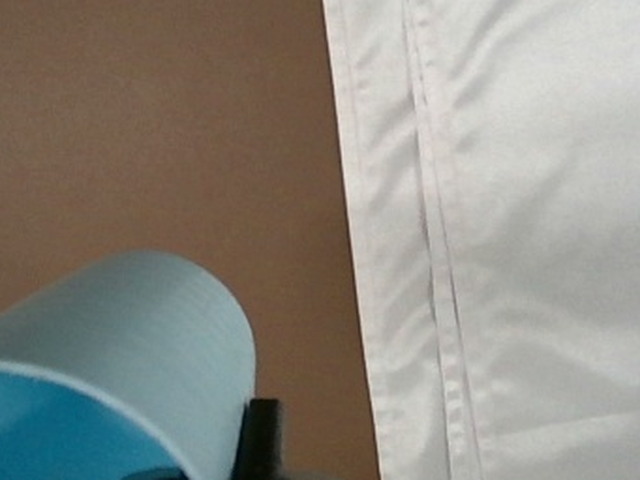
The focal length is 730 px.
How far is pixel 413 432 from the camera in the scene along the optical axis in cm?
43.7

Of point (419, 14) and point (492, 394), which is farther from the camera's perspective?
point (492, 394)

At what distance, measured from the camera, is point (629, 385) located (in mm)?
427

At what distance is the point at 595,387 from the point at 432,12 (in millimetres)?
232

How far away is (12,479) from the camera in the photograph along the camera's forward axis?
0.169 m

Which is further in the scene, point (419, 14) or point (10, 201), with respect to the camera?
point (10, 201)

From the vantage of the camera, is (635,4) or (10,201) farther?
(10,201)

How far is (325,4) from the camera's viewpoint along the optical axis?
1.312 ft

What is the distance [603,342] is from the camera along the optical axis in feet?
1.390

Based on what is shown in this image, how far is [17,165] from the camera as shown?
1.388 ft

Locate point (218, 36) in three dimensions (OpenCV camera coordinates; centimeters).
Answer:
(-5.8, -11.6, 40.6)

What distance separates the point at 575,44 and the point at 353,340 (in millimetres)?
208

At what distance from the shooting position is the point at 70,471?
0.180 m

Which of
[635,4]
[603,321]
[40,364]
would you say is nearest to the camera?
[40,364]

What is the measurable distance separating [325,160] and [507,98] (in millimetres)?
107

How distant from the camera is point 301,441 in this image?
17.43 inches

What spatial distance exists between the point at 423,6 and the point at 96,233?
0.229 meters

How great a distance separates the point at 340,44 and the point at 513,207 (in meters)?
0.133

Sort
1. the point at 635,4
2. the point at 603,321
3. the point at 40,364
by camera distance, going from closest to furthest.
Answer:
1. the point at 40,364
2. the point at 635,4
3. the point at 603,321

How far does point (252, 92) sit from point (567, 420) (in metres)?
0.262

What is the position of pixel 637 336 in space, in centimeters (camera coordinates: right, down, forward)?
(17.9, 5.4, 42.2)

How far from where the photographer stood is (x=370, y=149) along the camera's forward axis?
41.2 centimetres

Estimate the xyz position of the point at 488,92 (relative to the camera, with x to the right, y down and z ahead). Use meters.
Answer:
(0.093, -0.082, 0.403)
